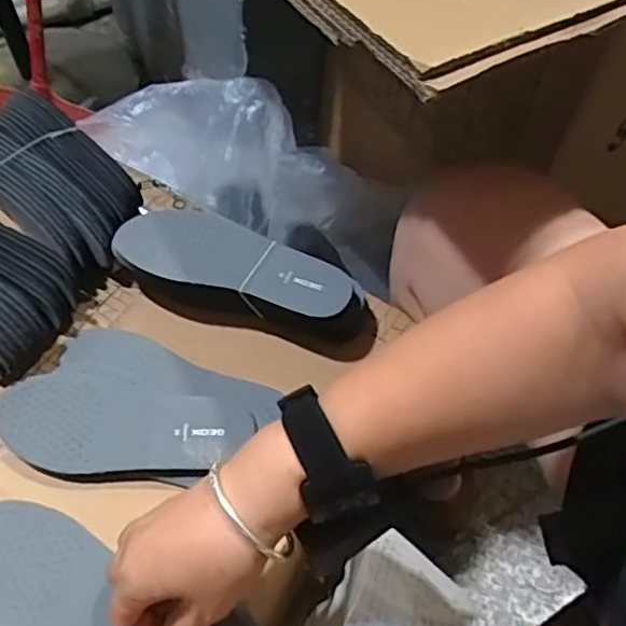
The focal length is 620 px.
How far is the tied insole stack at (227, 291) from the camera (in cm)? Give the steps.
Opposite edges: (115, 233), (372, 329)
True size ≈ 22.4 cm
Size in the image = √((372 − 115)² + (329 − 233)²) = 274 px
Distance = focal length × true size / size in the image = 620 × 22.4 / 274 = 50.7 cm
